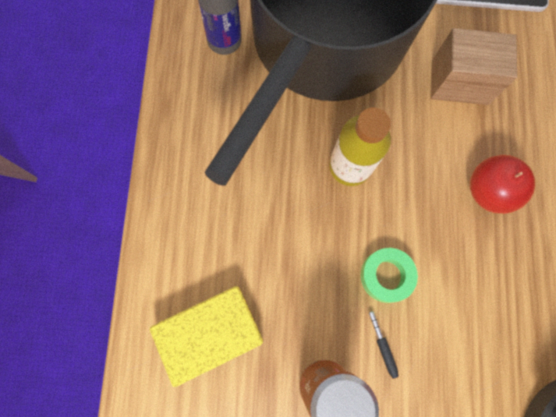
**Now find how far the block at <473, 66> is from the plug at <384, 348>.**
approx 0.314 m

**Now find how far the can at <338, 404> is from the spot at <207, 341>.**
approx 0.156 m

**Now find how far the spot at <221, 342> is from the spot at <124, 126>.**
approx 1.127 m

